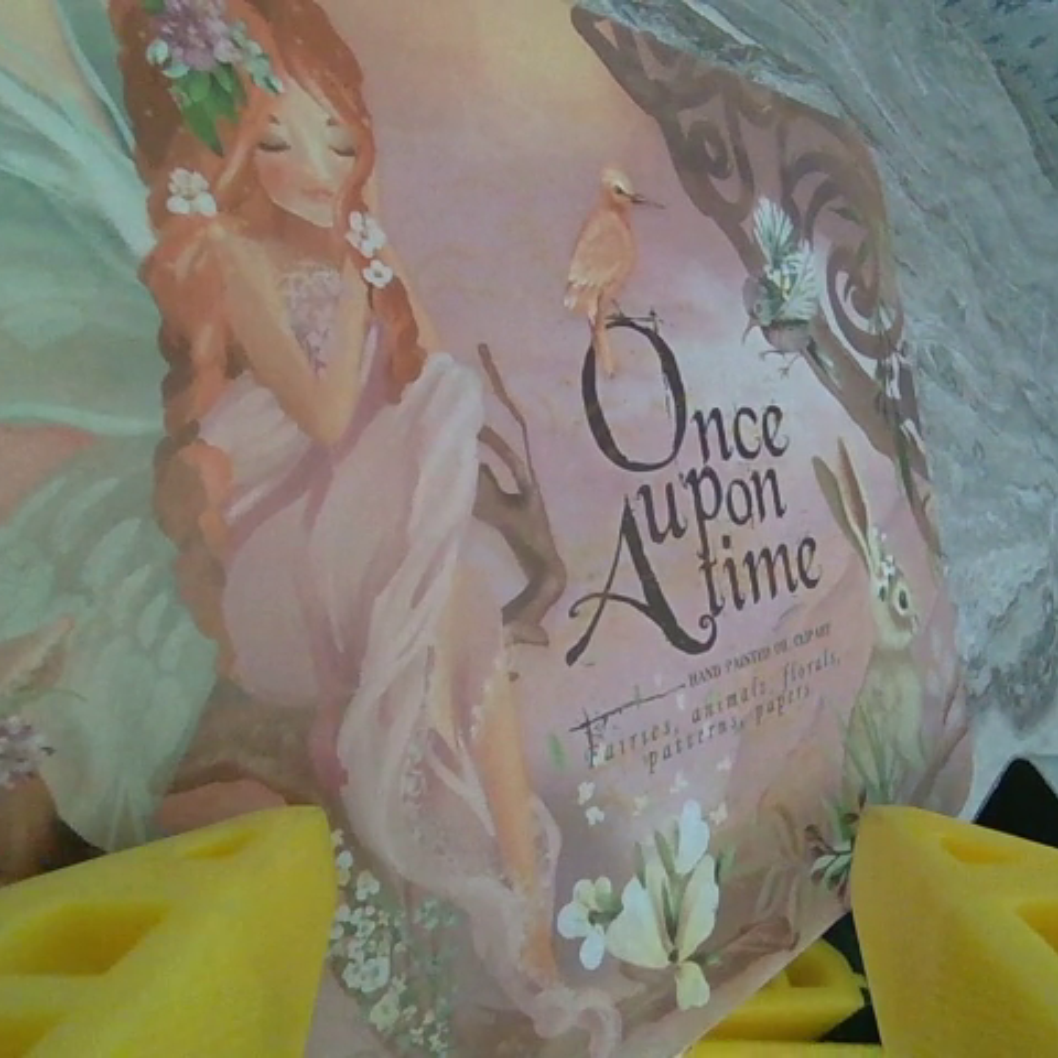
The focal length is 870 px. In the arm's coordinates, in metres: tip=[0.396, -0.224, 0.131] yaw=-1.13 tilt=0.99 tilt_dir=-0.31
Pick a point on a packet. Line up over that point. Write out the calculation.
Packet: at (525, 441)
Going straight down, the gripper lands at: (413, 822)
Error right in the picture ≈ 0.014 m
Error up in the picture ≈ 0.053 m
Picture right, in the arm's axes = (cos(yaw), sin(yaw)) = (cos(-1.13), sin(-1.13)) = (0.427, -0.904)
Picture up, in the arm's axes = (-sin(yaw), cos(yaw)) = (0.904, 0.427)
Move = error right × picture right + error up × picture up = 0.014 × (0.427, -0.904) + 0.053 × (0.904, 0.427) = (0.054, 0.010) m
Target = tip + move = (0.396, -0.224) + (0.054, 0.010) = (0.450, -0.214) m
Distance to move = √(0.054² + 0.010²) = 0.055 m
Lined up before the move (within 0.02 m)? 0.055 ≥ 0.02, so no
